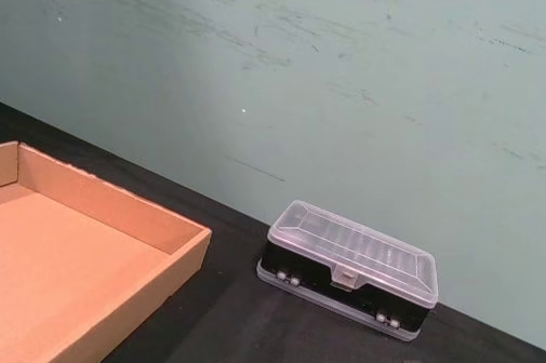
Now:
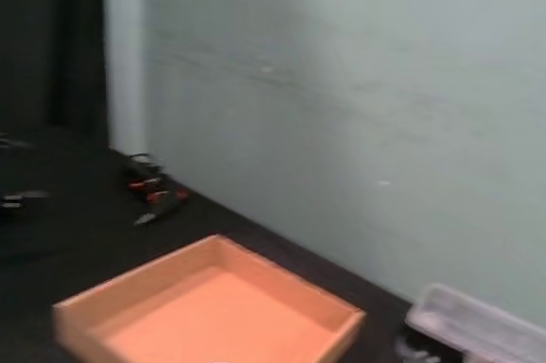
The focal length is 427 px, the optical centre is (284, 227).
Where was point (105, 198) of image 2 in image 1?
out of view
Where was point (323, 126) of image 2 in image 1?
[174, 43]
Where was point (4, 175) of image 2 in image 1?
out of view
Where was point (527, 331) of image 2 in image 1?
[392, 244]
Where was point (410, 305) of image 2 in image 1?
[270, 225]
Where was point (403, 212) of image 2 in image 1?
[265, 143]
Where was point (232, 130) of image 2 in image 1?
[62, 46]
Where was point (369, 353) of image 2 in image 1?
[222, 279]
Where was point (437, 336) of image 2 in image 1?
[303, 252]
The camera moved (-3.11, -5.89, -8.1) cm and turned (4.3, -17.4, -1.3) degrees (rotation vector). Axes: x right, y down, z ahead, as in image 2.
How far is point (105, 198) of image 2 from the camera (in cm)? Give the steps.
In image 1: out of view, so can't triangulate
Depth by eye ≈ 63.3 cm
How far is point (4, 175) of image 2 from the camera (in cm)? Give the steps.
In image 1: out of view, so can't triangulate
Depth by eye ≈ 63.7 cm
